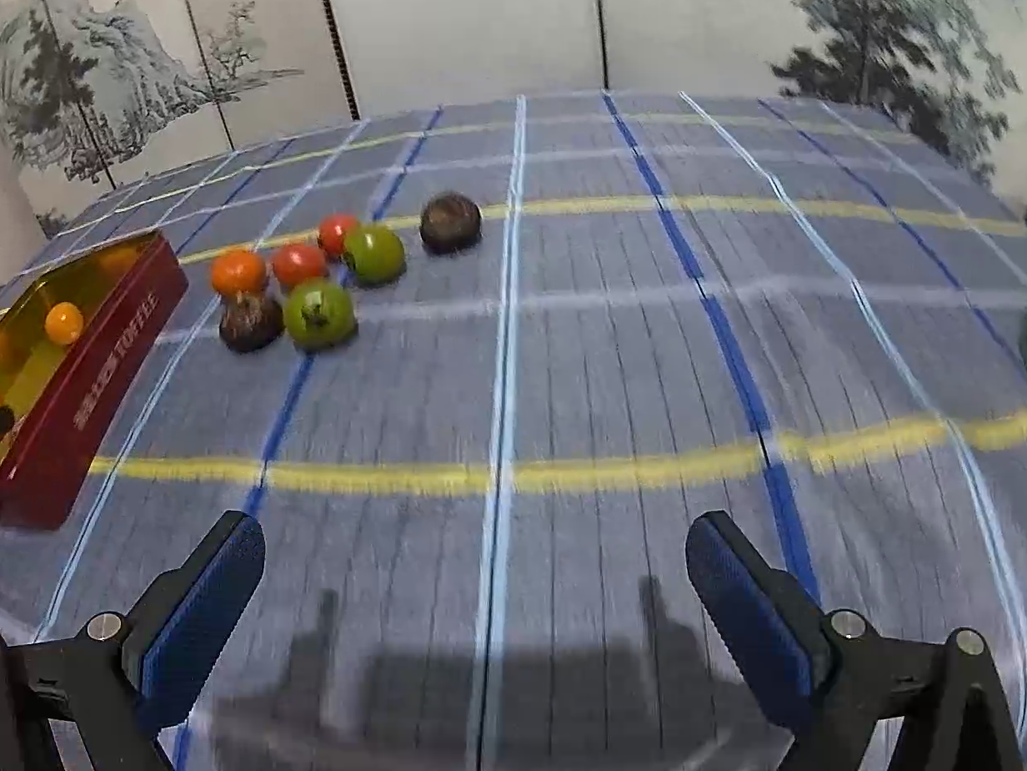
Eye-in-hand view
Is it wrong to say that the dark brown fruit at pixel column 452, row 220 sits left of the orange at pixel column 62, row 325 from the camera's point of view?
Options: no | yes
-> yes
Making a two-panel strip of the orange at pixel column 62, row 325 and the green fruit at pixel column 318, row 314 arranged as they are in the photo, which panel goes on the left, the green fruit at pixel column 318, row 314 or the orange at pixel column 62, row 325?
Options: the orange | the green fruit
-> the orange
